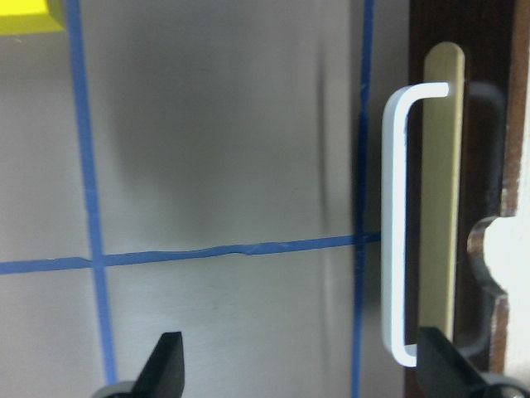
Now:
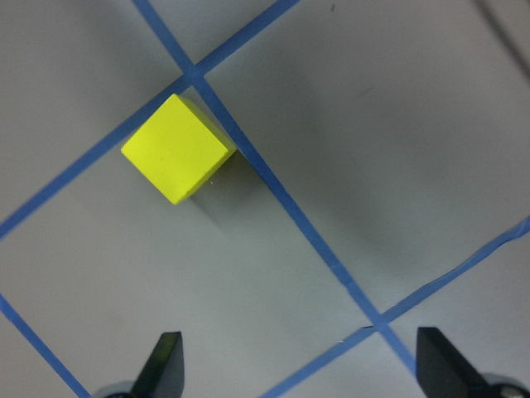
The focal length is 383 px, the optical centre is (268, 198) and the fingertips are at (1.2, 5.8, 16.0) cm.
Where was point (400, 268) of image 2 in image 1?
[145, 227]
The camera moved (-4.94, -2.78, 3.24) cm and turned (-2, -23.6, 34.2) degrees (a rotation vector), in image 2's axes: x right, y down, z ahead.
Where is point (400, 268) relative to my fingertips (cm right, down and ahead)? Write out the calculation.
Same point in image 1: (145, 227)
Lens distortion: small
Corrected for the turn = (145, 227) rotated by (2, 23.6, -34.2) degrees = (330, 230)
Disparity in x = 330 − 400 = -70 px
Pixels from centre = 330 − 268 = 62 px
Depth = (focal length × move right − pixels from centre × move ahead) / disparity = (383 × (-4.94) − 62 × 3.24) / (-70) = (-1892.02 − 200.88) / (-70) = -2092.9 / (-70) = 29.9 cm
Right of the camera = (x − centre x) × depth / focal length = (400 − 268) × 29.9 / 383 = 10.3 cm
Down from the camera = (y − centre y) × depth / focal length = (268 − 198) × 29.9 / 383 = 5.5 cm
From the fingertips = (right, down, depth) − fingertips = (10.3, 5.5, 29.9) − (1.2, 5.8, 16.0) = (9.1, -0.3, 13.9) cm
Would closing now pinch that exact spot? no
